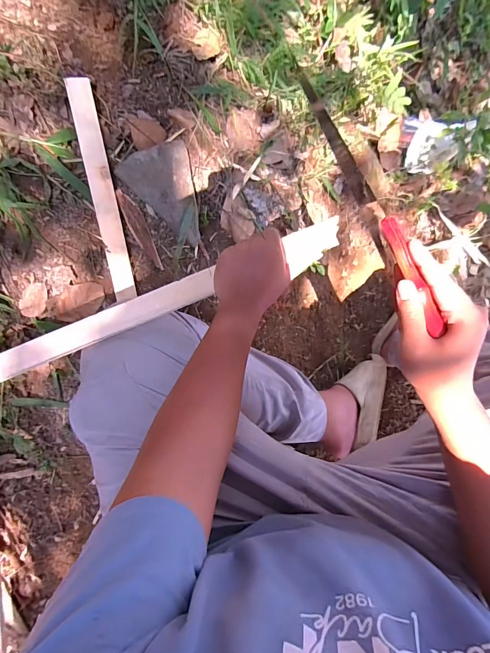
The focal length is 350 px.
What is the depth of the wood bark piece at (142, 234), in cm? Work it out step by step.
Edge pixels: (117, 189), (163, 269)
Physical size ≈ 17.2 cm
Size in the image = √((163 − 117)² + (269 − 189)²) = 92 px
Distance = focal length × physical size / size in the image = 350 × 17.2 / 92 = 65.4 cm
